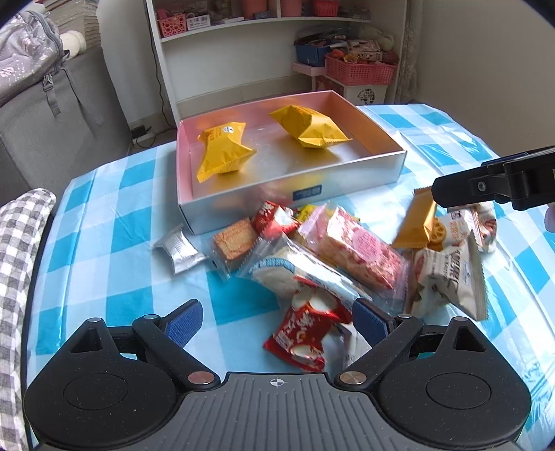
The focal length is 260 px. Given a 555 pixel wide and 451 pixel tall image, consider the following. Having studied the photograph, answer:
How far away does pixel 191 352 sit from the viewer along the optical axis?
19.0 centimetres

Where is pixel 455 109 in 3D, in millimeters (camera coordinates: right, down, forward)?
(770, -566, 820)

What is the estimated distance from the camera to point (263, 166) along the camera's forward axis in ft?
1.070

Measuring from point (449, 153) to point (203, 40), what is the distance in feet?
3.711

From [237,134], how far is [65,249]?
0.917 feet

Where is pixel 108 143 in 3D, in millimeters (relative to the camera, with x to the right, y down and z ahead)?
(-568, -322, 687)

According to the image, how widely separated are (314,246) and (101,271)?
0.754ft

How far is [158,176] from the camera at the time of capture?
33.1cm

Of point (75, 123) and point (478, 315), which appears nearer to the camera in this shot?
point (478, 315)

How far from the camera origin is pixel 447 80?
770 millimetres

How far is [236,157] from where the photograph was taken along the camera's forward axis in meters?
0.295

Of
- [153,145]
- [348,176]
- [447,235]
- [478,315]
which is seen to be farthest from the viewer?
[153,145]

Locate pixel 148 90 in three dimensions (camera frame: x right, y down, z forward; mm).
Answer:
(-587, -681, 928)

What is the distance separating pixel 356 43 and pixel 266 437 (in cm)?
122.2

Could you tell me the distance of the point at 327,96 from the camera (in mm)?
378

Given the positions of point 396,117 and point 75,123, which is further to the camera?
point 75,123

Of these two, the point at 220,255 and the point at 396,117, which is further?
the point at 396,117

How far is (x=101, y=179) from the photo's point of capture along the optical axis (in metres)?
0.337

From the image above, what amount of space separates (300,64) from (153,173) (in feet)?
3.660

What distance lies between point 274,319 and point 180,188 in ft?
0.515

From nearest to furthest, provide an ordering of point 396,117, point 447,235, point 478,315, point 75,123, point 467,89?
point 478,315 → point 447,235 → point 396,117 → point 75,123 → point 467,89

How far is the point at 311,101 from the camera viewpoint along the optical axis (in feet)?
1.246

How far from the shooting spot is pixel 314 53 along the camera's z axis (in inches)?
38.34
